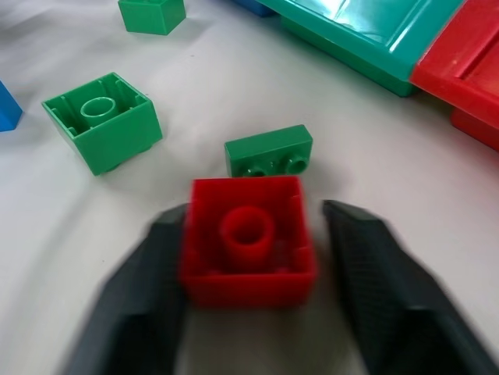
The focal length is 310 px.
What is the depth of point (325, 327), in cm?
8.4
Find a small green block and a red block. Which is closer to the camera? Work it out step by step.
Small green block: pixel (144, 16), depth ≈ 20.2 cm
Red block: pixel (248, 257), depth ≈ 8.5 cm
Compare the depths: 8.5 < 20.2
Answer: red block
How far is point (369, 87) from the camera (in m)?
0.165
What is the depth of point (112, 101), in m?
0.124
